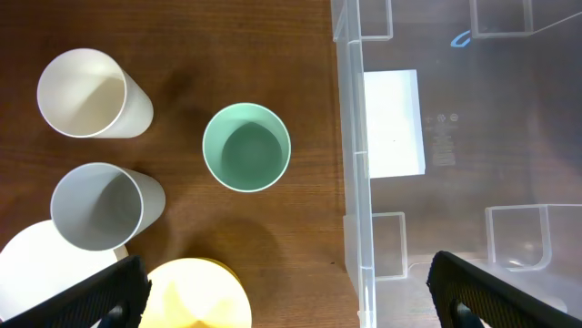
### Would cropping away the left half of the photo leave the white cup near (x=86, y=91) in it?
no

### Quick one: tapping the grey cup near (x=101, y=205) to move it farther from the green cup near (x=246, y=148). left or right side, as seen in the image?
right

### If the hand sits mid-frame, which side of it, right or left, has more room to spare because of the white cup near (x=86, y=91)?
right

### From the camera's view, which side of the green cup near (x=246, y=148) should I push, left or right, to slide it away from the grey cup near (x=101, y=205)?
left

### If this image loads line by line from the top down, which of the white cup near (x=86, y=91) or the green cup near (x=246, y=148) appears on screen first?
the white cup

